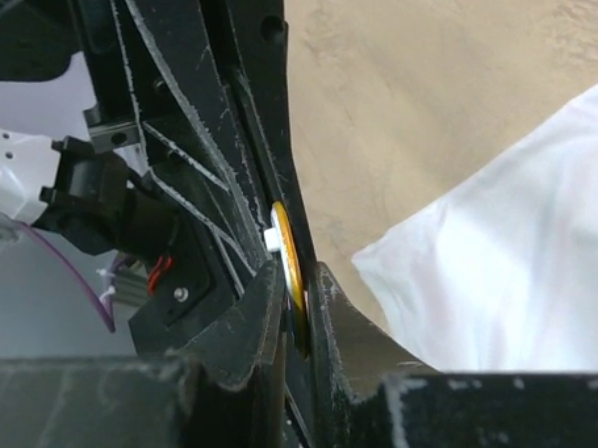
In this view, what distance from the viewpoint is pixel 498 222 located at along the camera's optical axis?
0.349 meters

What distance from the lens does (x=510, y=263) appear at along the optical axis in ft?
1.099

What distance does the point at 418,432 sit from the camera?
31 millimetres

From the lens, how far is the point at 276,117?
15.8 centimetres

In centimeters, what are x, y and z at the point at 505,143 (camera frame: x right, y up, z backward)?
(14.8, 5.8, -36.8)

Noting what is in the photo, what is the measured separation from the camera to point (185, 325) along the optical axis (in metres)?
0.491

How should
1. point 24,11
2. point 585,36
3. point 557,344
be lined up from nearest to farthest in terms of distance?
point 24,11, point 557,344, point 585,36

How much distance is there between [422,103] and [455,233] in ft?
0.399

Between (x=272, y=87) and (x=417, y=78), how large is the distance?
1.014 feet

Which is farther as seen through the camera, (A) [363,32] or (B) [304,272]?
(A) [363,32]

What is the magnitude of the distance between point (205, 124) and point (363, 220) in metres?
0.281

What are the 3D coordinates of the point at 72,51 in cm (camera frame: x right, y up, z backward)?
(-11.0, 8.4, -24.9)

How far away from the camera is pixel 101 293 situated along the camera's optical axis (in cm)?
59.7

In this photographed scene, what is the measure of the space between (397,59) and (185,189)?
1.062 feet

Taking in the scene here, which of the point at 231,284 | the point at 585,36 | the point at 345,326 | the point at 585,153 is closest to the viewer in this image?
the point at 345,326

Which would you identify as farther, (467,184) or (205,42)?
(467,184)

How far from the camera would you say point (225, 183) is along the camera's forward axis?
16.4cm

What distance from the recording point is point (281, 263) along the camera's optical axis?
0.459 ft

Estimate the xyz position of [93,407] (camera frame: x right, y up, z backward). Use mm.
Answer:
(-13, -11, -32)

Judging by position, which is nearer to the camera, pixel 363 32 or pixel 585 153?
pixel 585 153

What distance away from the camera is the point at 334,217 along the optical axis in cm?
43.9

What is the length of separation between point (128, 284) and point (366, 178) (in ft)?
0.985

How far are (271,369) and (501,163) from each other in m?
0.328
